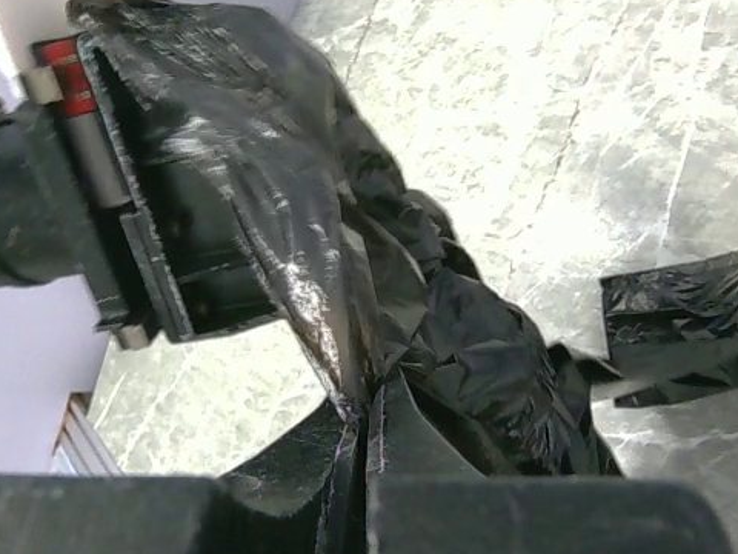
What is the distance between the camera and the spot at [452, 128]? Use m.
0.436
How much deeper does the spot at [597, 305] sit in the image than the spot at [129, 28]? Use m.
0.203
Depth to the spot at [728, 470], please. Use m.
0.284
